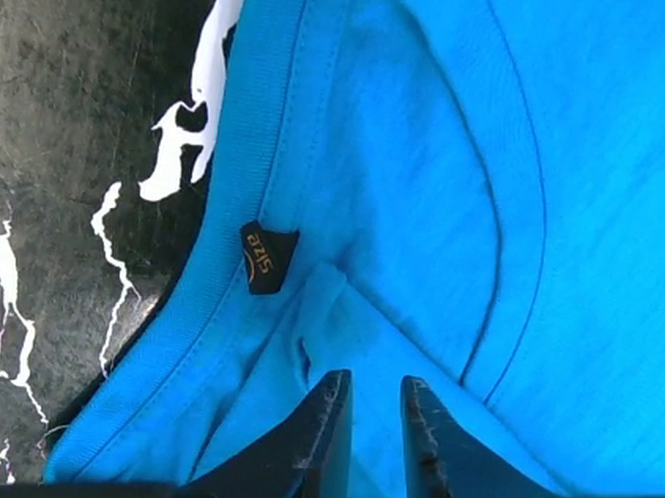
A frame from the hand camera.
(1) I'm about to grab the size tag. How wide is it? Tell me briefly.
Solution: To fit around the size tag, the fingers should spread 1.2 centimetres.
